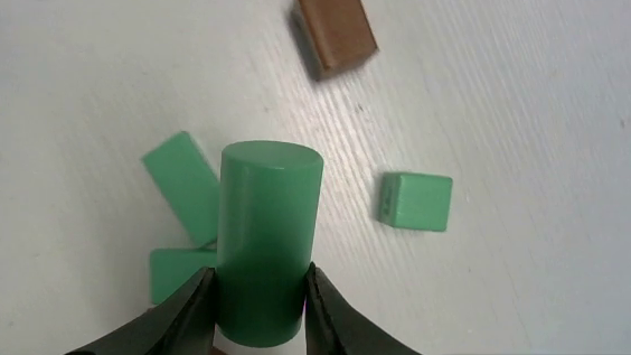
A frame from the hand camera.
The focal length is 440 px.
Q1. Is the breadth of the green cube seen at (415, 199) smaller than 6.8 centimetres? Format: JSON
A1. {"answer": true}

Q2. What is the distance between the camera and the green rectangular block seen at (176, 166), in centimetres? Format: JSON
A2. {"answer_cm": 23.8}

